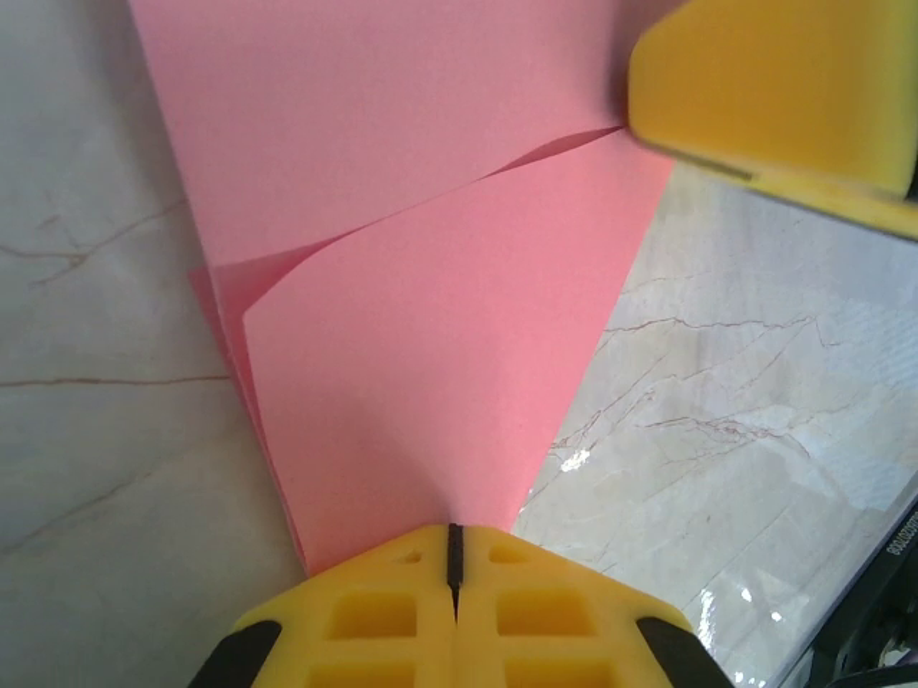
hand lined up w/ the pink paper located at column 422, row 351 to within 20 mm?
Nope.
